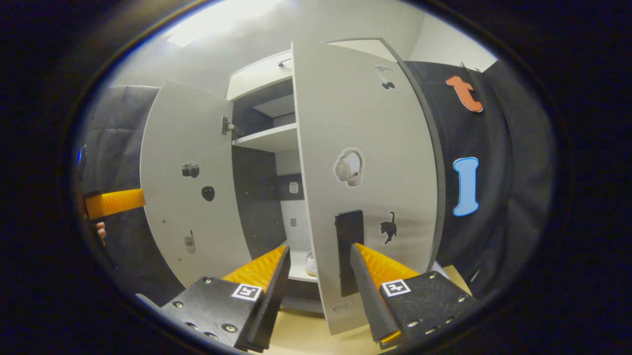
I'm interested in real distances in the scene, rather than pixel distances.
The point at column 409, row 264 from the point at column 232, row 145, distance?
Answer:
0.563 m
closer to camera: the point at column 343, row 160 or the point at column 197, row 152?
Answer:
the point at column 343, row 160
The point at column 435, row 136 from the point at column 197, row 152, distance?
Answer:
0.501 m
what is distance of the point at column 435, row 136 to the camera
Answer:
0.233 m
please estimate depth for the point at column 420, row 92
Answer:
0.235 m
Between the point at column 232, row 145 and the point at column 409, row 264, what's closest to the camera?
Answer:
the point at column 409, row 264
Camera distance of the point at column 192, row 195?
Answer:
0.262 m
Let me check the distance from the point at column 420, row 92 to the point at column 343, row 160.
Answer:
0.260 m
